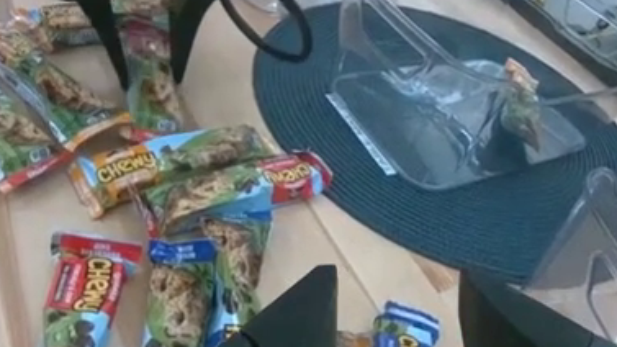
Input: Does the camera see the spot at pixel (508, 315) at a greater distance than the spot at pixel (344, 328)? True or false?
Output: false
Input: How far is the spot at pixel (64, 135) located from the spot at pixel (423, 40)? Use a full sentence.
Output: The spot at pixel (64, 135) and the spot at pixel (423, 40) sit about 8.9 in from each other.
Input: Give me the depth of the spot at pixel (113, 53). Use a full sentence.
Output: The z-distance from the camera to the spot at pixel (113, 53) is 14.7 in.
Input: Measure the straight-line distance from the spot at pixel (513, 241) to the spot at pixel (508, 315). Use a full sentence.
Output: Measured point to point, the spot at pixel (513, 241) and the spot at pixel (508, 315) are 12.4 in apart.
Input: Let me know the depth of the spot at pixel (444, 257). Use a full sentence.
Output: From the lens, the spot at pixel (444, 257) is about 13.5 in away.
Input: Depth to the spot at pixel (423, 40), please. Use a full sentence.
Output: From the lens, the spot at pixel (423, 40) is about 12.9 in away.
